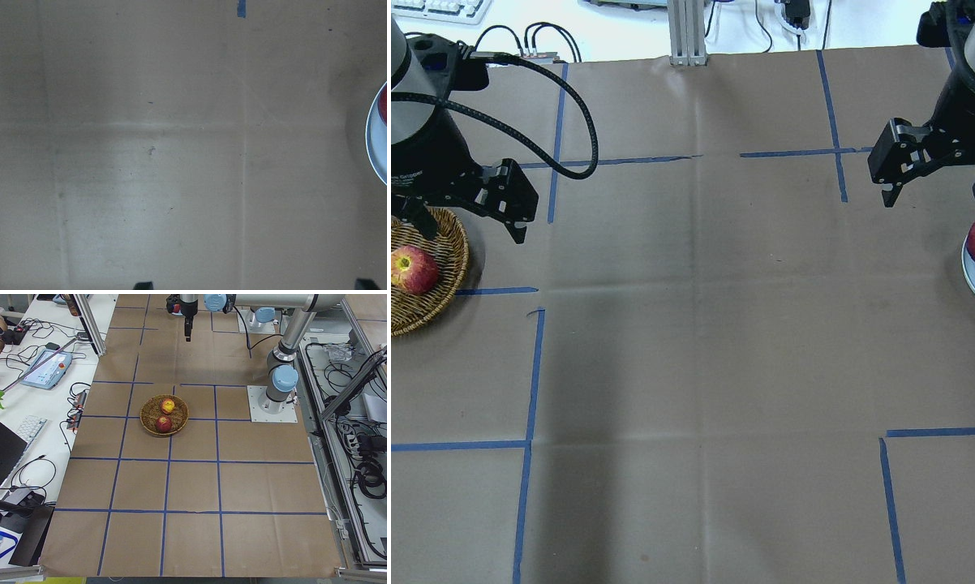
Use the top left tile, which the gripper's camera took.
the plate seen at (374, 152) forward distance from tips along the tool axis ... 25.5 centimeters
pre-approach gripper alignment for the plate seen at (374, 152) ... right 16.7 centimeters, up 5.5 centimeters
